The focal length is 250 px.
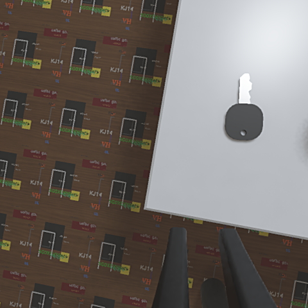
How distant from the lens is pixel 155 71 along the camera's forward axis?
932mm

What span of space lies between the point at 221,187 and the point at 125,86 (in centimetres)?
82.4

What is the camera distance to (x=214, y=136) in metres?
0.18

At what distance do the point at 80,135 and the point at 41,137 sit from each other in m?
0.15

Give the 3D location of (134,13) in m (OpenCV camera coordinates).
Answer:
(-0.072, -0.519, 0.945)

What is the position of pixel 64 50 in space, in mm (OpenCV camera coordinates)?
(-337, -390, 977)

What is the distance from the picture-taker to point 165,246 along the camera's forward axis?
918mm

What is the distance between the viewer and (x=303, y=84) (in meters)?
0.18

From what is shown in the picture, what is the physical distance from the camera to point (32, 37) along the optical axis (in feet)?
3.26

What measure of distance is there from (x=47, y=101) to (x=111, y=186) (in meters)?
0.40

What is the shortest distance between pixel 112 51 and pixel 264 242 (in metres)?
0.88

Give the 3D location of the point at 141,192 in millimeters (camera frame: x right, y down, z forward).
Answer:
(-45, 140, 932)

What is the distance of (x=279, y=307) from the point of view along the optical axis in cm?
86.5

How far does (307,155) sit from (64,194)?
3.022ft

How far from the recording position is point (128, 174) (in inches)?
36.98

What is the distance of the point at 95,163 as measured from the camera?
0.95 m

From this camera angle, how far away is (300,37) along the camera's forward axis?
178 millimetres
